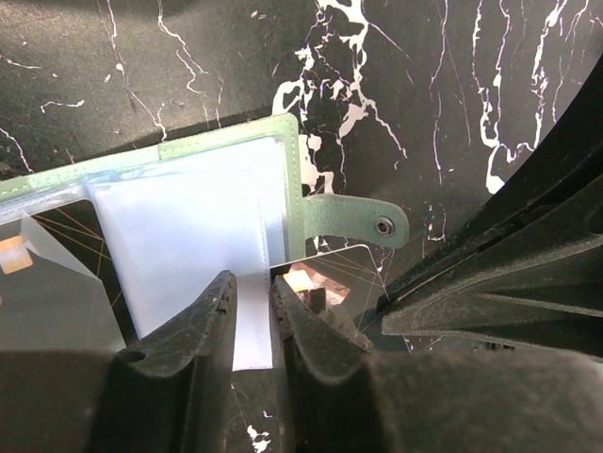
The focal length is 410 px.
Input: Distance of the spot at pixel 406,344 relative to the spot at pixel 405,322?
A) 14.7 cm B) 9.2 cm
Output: A
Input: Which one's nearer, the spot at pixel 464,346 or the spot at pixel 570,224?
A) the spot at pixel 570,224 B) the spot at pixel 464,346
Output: A
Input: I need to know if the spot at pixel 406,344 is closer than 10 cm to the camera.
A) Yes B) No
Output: B
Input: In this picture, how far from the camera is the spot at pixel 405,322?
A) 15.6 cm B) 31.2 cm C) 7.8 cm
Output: A
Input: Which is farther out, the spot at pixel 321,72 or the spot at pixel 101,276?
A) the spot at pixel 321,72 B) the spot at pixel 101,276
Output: A
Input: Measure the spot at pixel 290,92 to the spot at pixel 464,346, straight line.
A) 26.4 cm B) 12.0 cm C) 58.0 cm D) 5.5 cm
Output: A
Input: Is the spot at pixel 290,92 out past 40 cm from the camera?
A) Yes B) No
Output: B
